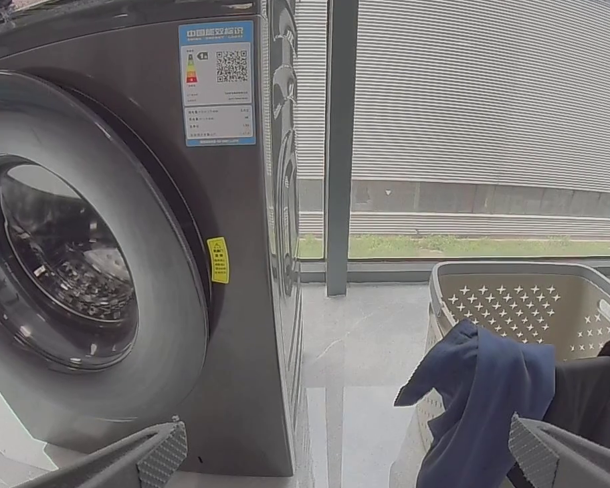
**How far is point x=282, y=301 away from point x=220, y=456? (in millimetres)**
~334 millimetres

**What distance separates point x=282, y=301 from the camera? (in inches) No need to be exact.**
Estimated at 17 inches.

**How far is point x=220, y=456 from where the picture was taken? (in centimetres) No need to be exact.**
Around 54 centimetres.

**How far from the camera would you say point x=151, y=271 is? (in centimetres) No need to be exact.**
Point x=151, y=271 sits about 33 centimetres away.

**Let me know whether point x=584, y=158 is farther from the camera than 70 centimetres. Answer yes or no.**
Yes

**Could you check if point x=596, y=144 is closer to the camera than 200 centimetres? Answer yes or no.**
Yes

